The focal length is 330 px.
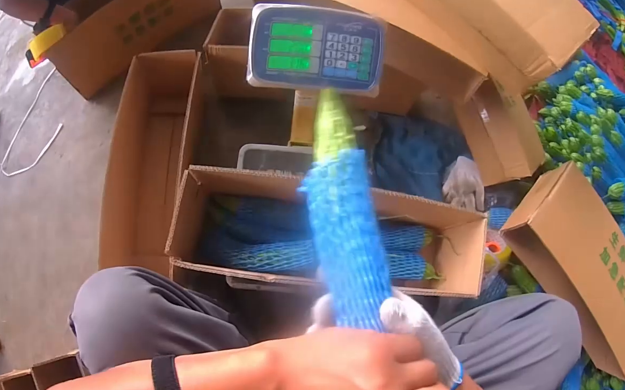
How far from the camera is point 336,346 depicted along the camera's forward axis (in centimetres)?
21.1

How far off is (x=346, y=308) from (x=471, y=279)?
15.99 inches

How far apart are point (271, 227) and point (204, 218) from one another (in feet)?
0.47

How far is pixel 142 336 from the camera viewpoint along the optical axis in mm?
243

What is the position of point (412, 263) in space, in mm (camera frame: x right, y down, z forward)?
(217, 145, 681)

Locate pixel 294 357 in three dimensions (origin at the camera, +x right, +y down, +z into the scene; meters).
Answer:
(-0.013, 0.119, 0.220)

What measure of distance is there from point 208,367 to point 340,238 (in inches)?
6.02

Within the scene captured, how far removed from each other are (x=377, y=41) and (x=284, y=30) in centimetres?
16.7

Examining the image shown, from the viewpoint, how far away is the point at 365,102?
0.89 meters

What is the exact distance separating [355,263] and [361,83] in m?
0.41

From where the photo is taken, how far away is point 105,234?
56.3 centimetres

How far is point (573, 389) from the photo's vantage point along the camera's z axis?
1.874 ft

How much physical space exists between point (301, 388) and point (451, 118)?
2.953 feet

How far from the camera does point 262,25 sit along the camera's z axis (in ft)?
1.75

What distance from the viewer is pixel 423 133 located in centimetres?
89.7

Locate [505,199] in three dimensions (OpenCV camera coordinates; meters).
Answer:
(0.559, -0.007, 0.843)

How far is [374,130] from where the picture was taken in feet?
2.90

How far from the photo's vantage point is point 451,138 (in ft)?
2.96
